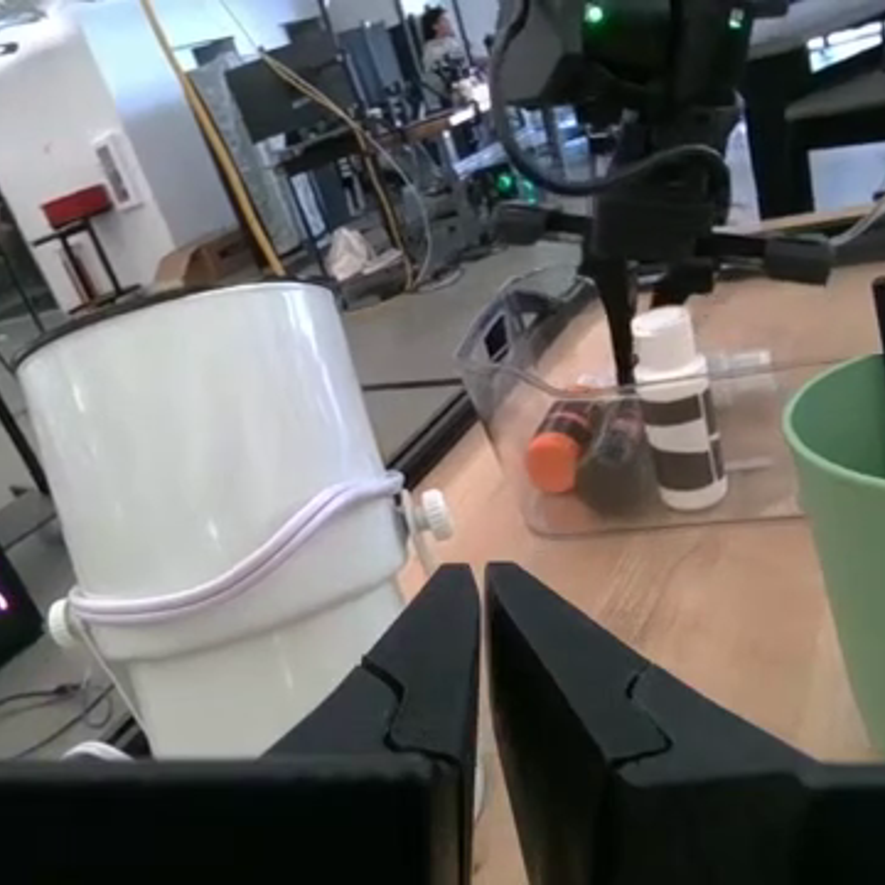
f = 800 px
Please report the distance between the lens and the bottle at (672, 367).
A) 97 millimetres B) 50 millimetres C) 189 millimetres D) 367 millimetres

D

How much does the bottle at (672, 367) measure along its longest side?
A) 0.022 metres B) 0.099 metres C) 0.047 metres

B

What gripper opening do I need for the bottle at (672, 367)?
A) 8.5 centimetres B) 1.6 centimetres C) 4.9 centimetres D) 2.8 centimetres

D

